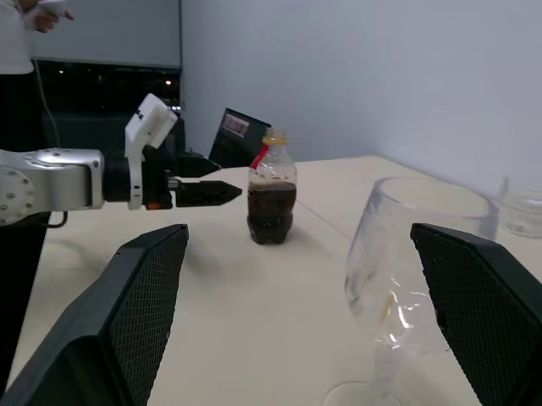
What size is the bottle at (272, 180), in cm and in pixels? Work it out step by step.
Physical span ≈ 14.7 cm
Opposite edges: (270, 242), (274, 128)
Apparent span = √((274 − 270)² + (242 − 128)²) = 114 px
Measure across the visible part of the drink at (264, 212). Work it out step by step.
Physical span ≈ 5.5 cm
Opposite edges: (249, 212), (291, 213)
Apparent span = √((291 − 249)² + (213 − 212)²) = 42 px
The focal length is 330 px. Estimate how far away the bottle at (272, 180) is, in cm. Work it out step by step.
Distance = focal length × physical span / apparent span = 330 × 14.7 / 114 = 42.6 cm
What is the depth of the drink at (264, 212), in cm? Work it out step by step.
Distance = focal length × physical span / apparent span = 330 × 5.5 / 42 = 43.2 cm
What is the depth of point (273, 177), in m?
0.411
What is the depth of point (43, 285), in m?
0.334
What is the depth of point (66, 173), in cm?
31.1
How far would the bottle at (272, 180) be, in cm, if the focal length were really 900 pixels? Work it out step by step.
Distance = focal length × physical span / apparent span = 900 × 14.7 / 114 = 116.1 cm
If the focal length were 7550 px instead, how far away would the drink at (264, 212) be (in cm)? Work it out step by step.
Distance = focal length × physical span / apparent span = 7550 × 5.5 / 42 = 988.7 cm
